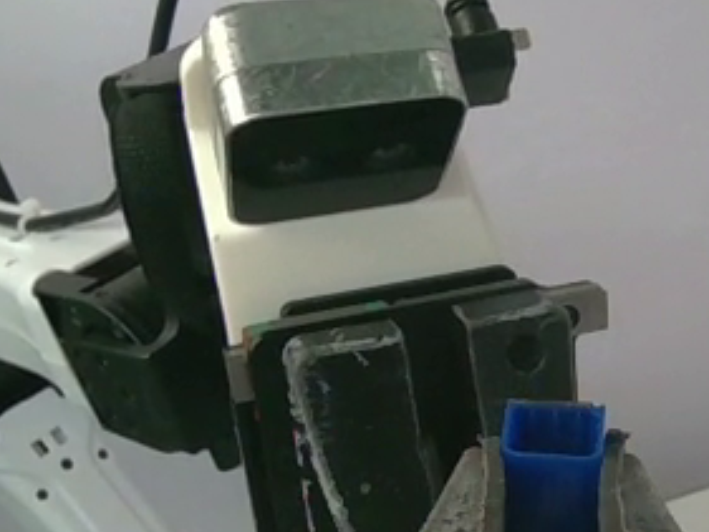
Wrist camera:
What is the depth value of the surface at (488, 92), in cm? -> 21.0 cm
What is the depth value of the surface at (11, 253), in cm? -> 43.6 cm
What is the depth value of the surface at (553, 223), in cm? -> 80.6 cm
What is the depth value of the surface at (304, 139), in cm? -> 19.5 cm
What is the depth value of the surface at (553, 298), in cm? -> 21.6 cm
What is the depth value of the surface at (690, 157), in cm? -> 78.9 cm
